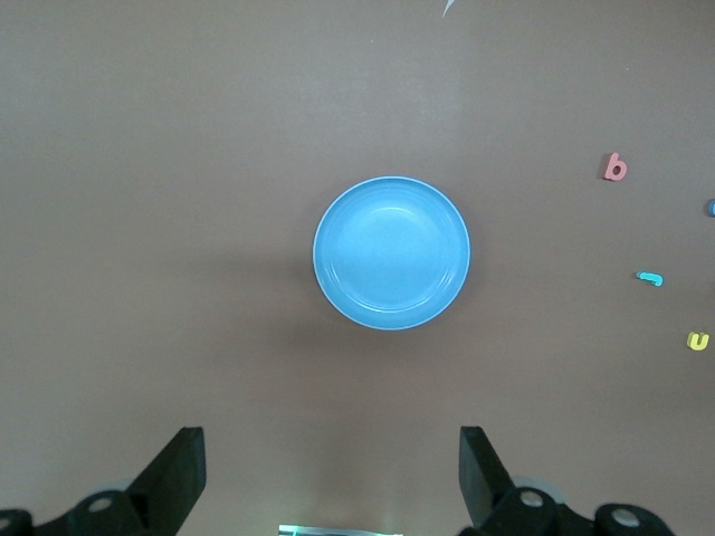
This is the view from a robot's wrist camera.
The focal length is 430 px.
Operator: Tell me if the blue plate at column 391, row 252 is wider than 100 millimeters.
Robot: Yes.
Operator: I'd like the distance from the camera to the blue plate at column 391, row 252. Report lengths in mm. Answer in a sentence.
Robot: Looking through the camera, the blue plate at column 391, row 252 is about 563 millimeters away.
